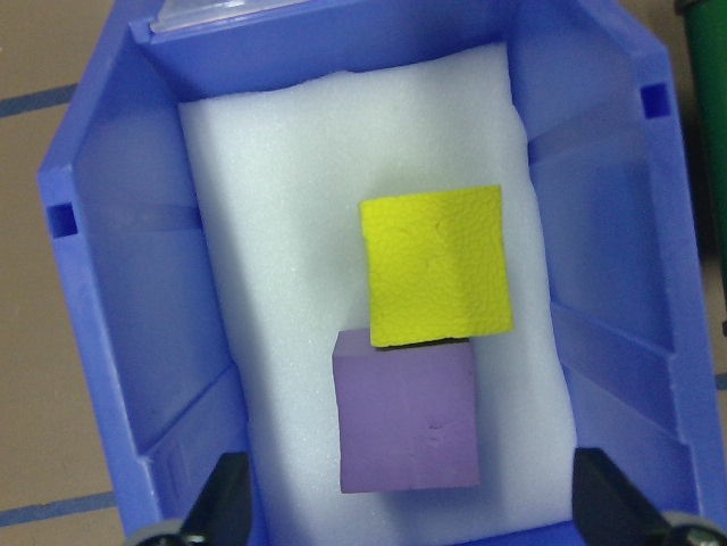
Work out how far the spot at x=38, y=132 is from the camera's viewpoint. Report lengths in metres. 0.303 m.
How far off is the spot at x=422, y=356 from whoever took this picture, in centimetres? 21.7 cm.
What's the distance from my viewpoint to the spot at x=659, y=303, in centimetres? 17.5 cm.
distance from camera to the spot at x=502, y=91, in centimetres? 26.9 cm.
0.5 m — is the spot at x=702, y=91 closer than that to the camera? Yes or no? Yes.
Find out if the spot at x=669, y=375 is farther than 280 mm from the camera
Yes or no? No.
